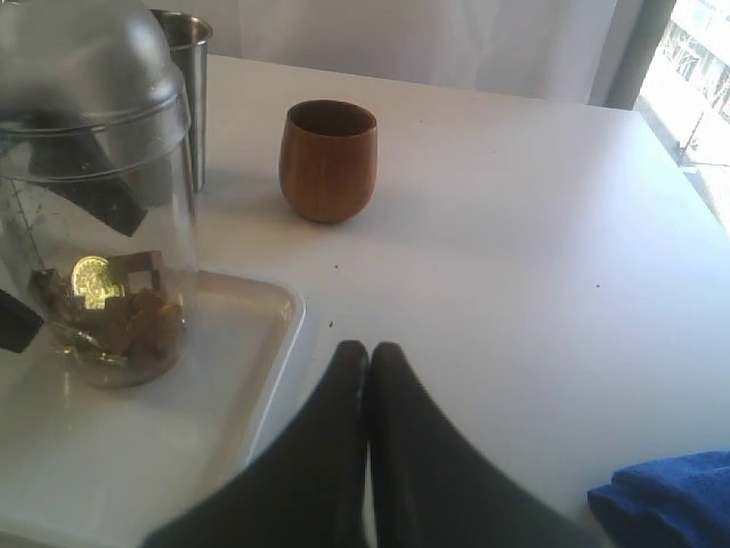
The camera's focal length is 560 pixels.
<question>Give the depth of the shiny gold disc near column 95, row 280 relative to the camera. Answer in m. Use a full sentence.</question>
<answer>The estimated depth of the shiny gold disc near column 95, row 280 from the camera is 0.263 meters.</answer>
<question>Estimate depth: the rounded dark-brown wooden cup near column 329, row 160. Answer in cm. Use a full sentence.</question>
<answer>The distance between the lens and the rounded dark-brown wooden cup near column 329, row 160 is 39.5 centimeters.</answer>
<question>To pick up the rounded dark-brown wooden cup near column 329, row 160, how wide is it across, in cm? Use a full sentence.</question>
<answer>For the rounded dark-brown wooden cup near column 329, row 160, the width is 7.2 centimeters.</answer>
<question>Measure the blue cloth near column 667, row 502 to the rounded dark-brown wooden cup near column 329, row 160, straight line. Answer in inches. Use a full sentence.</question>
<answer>The direct distance between the blue cloth near column 667, row 502 and the rounded dark-brown wooden cup near column 329, row 160 works out to 10.9 inches.</answer>
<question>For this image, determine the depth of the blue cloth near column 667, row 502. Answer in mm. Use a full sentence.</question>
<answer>Relative to the camera, the blue cloth near column 667, row 502 sits at a depth of 240 millimeters.</answer>
